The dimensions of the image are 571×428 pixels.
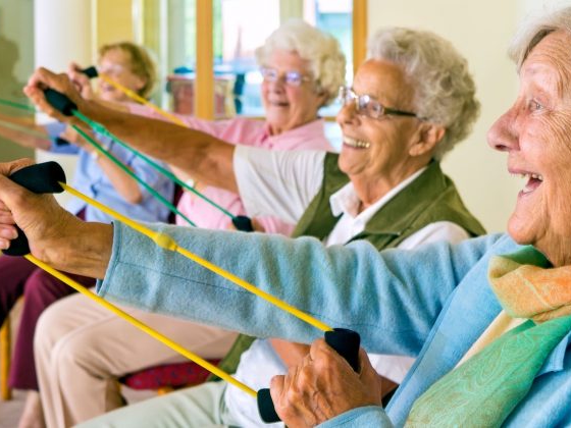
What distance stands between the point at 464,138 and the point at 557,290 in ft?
3.57

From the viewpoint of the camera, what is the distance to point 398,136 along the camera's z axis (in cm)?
207

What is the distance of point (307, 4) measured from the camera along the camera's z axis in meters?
3.99

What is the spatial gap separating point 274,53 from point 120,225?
1.64 metres

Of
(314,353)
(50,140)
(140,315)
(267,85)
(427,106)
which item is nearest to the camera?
(314,353)

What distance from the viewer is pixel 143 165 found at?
317cm

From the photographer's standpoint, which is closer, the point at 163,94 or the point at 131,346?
the point at 131,346

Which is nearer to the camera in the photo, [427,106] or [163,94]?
[427,106]

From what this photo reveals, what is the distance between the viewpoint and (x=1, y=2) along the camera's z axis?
4.76m

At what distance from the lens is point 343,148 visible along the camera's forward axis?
2141mm

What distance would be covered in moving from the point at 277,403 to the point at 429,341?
32cm

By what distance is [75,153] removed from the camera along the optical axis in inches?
153

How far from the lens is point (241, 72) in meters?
4.12

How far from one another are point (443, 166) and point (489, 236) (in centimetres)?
214

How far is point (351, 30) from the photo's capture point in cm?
390

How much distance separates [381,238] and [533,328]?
2.57ft

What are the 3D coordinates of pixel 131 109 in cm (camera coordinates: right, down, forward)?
(-51, -34, 328)

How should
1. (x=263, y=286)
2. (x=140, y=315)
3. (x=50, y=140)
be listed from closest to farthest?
(x=263, y=286) → (x=140, y=315) → (x=50, y=140)

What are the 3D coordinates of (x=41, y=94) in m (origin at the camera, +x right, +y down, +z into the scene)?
(-0.56, -0.27, 2.28)

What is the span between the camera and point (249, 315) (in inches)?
57.5

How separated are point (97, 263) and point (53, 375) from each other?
1141mm

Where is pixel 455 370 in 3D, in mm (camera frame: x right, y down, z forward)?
(210, 193, 1225)

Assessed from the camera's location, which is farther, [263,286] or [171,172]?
[171,172]
